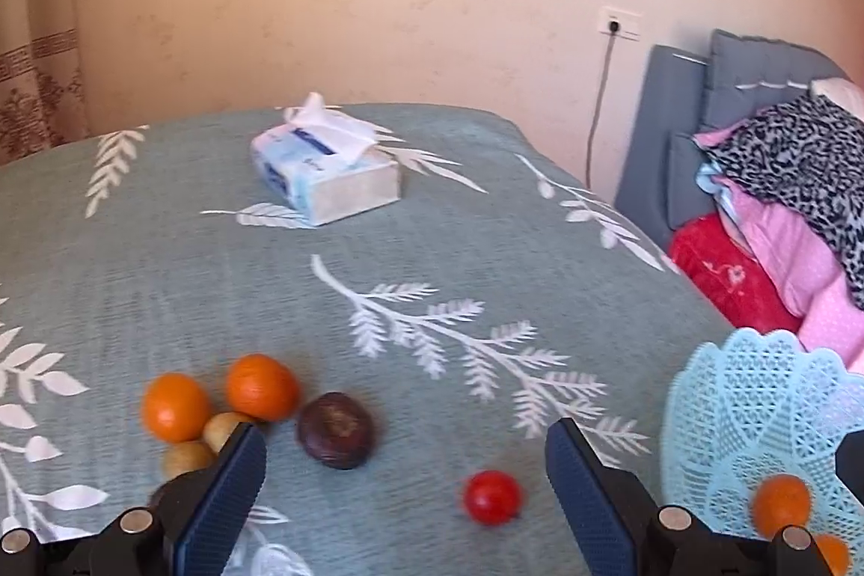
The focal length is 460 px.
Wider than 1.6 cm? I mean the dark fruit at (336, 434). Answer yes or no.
Yes.
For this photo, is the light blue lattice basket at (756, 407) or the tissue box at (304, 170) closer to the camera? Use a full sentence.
Of the light blue lattice basket at (756, 407) and the tissue box at (304, 170), the shallower in depth is the light blue lattice basket.
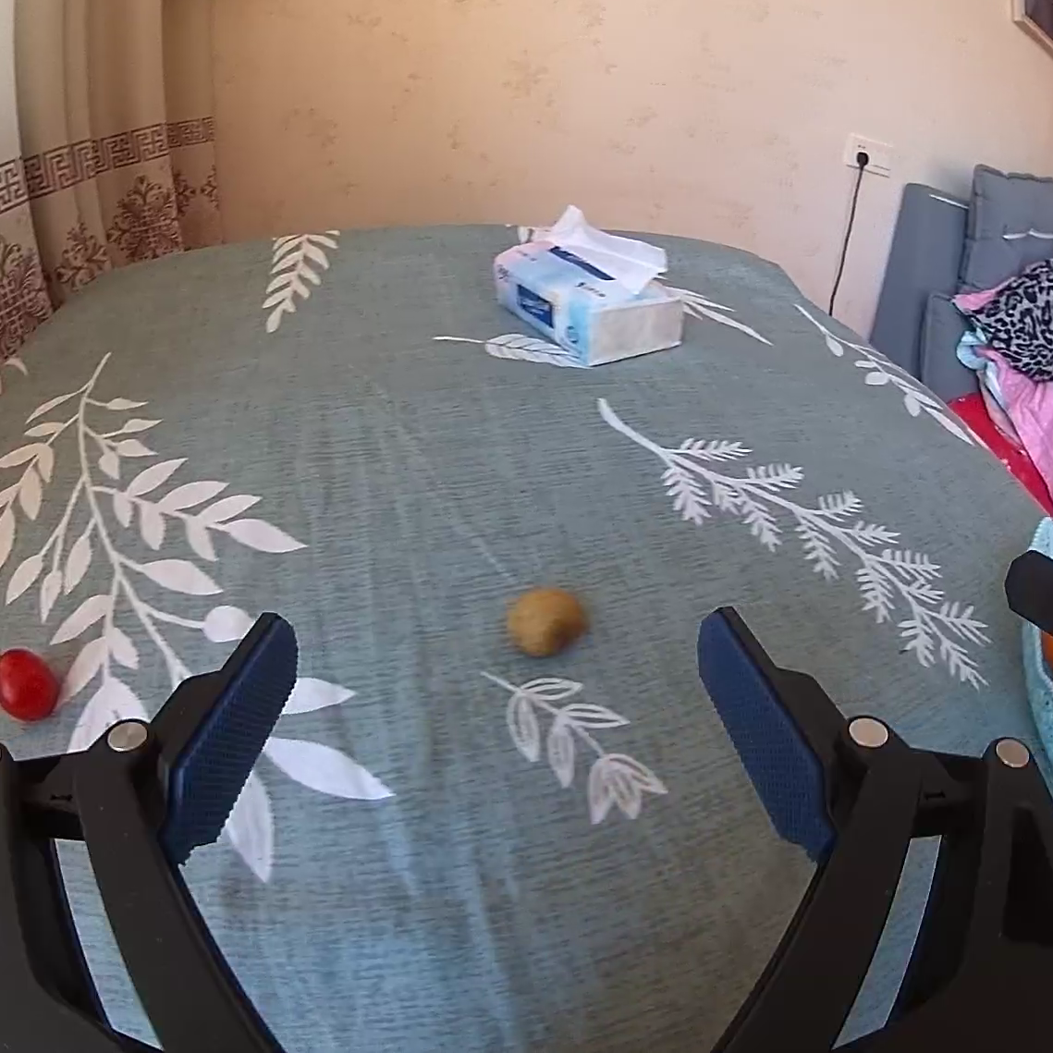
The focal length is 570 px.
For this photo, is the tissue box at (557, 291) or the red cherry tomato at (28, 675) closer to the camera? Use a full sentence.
Of the tissue box at (557, 291) and the red cherry tomato at (28, 675), the shallower in depth is the red cherry tomato.
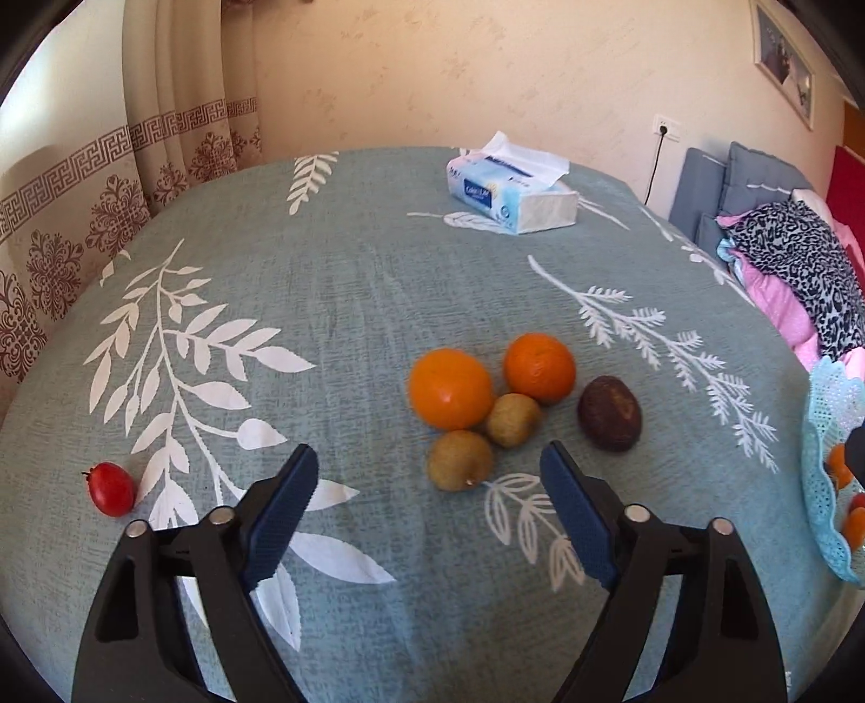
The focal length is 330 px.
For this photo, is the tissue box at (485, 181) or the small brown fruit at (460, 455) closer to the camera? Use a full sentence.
Of the tissue box at (485, 181) and the small brown fruit at (460, 455), the shallower in depth is the small brown fruit.
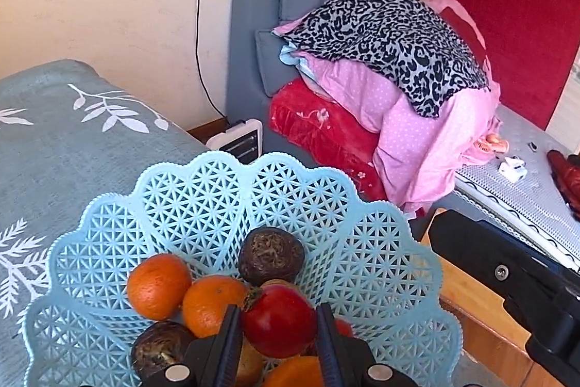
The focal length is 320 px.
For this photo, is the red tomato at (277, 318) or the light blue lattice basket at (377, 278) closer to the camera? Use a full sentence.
Of the red tomato at (277, 318) and the light blue lattice basket at (377, 278), the shallower in depth is the red tomato.
